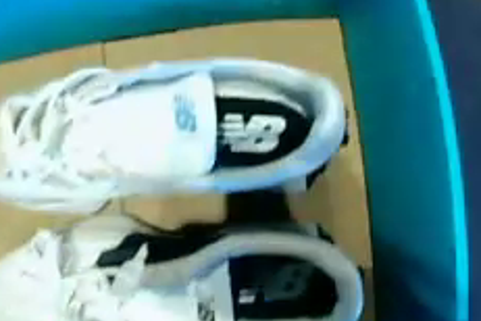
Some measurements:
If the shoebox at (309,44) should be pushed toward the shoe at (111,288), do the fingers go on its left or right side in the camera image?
right
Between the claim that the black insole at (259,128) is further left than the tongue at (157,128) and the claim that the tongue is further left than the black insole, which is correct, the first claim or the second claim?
the second claim
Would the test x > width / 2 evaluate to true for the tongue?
no
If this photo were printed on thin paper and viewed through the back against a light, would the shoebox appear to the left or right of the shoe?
left
